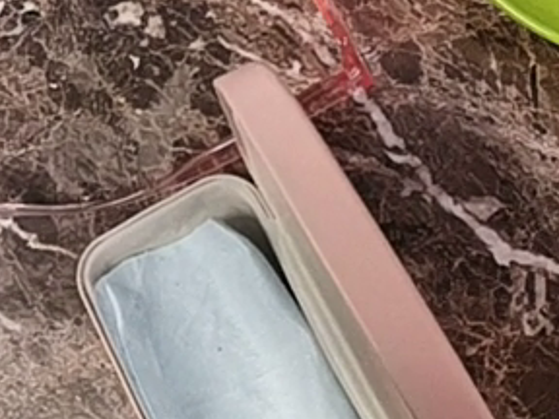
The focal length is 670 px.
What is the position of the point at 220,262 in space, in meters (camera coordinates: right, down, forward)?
(-0.020, 0.018, 0.222)

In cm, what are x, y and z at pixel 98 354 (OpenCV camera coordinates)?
(-6.3, 5.2, 22.6)

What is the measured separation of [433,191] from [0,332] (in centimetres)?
16.6

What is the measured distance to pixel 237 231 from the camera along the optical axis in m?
0.225

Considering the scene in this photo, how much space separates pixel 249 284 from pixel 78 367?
0.069 metres

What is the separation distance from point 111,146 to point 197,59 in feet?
0.152

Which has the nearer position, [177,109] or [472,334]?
[472,334]

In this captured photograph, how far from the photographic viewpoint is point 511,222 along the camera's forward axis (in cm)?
21.7

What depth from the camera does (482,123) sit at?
22.6 centimetres

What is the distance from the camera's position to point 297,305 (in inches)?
8.62

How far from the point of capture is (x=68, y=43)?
25.6cm

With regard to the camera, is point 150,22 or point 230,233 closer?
point 230,233

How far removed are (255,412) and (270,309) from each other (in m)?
0.035

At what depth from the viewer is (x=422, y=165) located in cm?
22.6

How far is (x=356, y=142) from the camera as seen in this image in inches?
9.09

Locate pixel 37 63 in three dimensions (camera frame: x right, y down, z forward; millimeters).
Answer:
(-99, -59, 256)

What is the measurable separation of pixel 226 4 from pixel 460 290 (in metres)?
0.138

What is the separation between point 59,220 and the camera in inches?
9.43

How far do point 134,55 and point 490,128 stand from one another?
0.137 m

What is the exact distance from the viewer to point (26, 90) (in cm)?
25.4

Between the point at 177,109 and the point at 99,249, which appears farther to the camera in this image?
the point at 177,109
